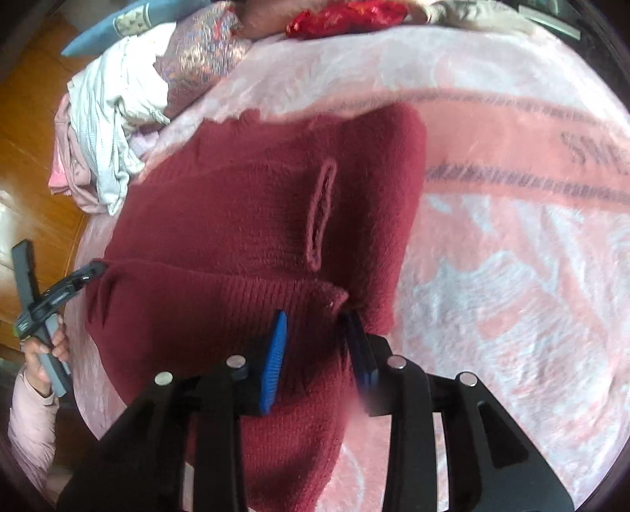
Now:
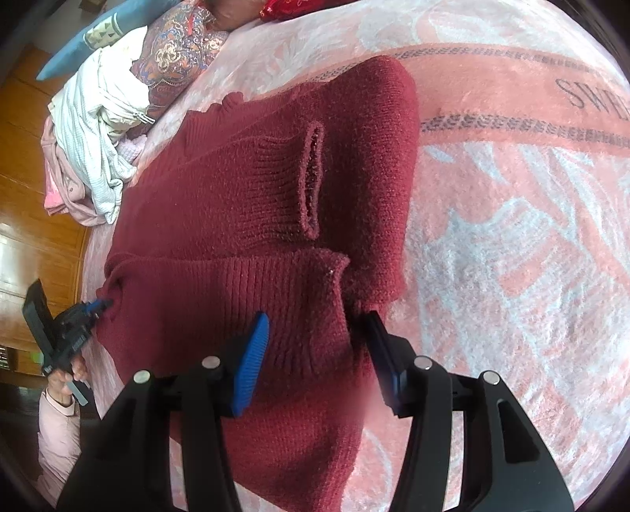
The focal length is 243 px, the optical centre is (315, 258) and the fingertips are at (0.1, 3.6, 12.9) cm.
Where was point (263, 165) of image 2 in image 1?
[274, 191]
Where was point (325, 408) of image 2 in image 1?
[311, 422]
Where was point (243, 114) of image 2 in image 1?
[259, 134]
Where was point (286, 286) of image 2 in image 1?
[287, 310]
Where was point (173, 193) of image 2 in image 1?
[180, 200]
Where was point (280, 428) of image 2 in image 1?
[267, 436]
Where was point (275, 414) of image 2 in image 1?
[264, 423]
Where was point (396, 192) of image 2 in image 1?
[396, 240]
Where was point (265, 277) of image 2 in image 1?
[266, 300]
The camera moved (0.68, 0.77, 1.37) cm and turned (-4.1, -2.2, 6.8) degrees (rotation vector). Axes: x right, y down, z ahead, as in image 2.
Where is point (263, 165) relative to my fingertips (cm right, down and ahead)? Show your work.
In image 1: (274, 191)
Lens distortion: too large to triangulate
Depth ≈ 16.5 cm
Right of the camera ≈ -3.8 cm
Down from the camera ≈ -6.8 cm
Offset = (right, down, depth) − fingertips = (-3.8, -6.8, 16.5) − (0.1, 3.6, 12.9) = (-3.9, -10.4, 3.6) cm
Between the fingers? no
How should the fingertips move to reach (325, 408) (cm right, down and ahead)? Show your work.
In image 1: (311, 422)
Lens distortion: too large to triangulate
Depth ≈ 11.0 cm
Right of the camera ≈ 0.5 cm
Down from the camera ≈ 7.9 cm
Offset = (right, down, depth) − fingertips = (0.5, 7.9, 11.0) − (0.1, 3.6, 12.9) = (0.4, 4.3, -1.9) cm
Between the fingers? no
